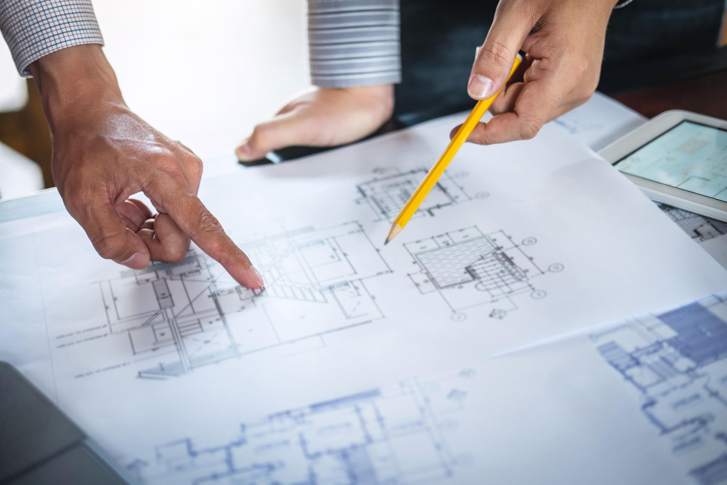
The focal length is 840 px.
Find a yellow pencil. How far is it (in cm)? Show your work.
Position in the image: (443, 161)
Edge pixels: (384, 244), (520, 55)
Span in pixels = sqrt((520 - 384)^2 + (244 - 55)^2) = 233 px
Physical span: about 15.5 cm
Distance from the camera = focal length * physical span / span in pixels = 840 * 15.5 / 233 = 55.9 cm
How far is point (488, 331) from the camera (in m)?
0.504
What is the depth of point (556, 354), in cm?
48.4
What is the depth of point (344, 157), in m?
0.679
